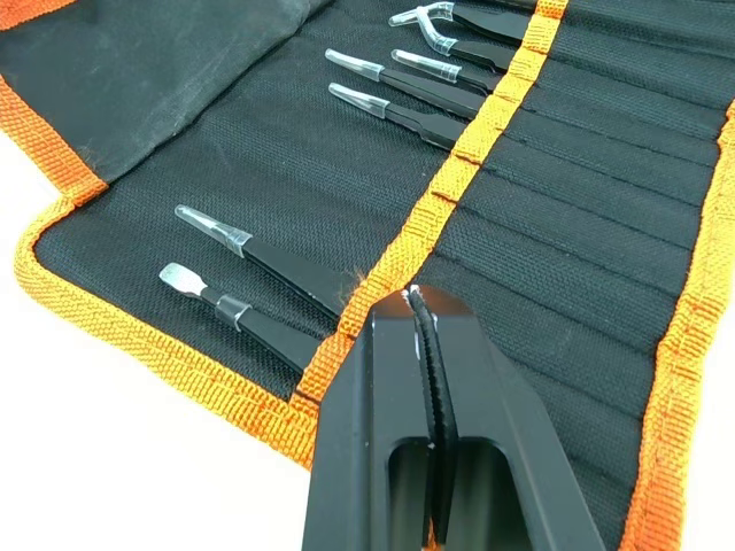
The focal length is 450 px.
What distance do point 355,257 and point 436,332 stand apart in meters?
0.051

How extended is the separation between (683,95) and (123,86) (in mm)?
179

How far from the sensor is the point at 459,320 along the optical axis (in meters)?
0.080

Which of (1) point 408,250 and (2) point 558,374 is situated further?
(1) point 408,250

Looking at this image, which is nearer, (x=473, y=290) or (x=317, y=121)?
(x=473, y=290)

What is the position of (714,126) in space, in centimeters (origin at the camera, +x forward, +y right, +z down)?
(13.5, 10.6, -4.4)

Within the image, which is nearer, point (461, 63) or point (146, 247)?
point (146, 247)

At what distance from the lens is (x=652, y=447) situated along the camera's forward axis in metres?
0.089

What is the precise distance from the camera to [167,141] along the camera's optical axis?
13.5 cm

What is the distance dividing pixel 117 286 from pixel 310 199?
56 mm

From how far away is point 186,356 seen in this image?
0.338ft

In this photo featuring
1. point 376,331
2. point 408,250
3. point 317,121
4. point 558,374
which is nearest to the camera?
point 376,331

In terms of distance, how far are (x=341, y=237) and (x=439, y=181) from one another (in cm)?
3.2

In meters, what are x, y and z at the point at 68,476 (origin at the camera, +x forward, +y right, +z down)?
(0.092, -0.062, 0.042)

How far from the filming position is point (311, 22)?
17.0 centimetres

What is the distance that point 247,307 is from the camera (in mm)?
112

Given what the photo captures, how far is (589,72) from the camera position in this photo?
0.488 feet

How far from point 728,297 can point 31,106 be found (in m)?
0.206

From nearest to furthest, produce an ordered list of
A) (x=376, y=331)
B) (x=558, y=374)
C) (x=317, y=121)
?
(x=376, y=331) → (x=558, y=374) → (x=317, y=121)

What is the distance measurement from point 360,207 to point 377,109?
0.124 feet

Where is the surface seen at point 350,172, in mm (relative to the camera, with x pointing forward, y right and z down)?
(134, -5, -30)

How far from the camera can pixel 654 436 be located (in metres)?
0.090

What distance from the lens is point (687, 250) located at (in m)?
0.114
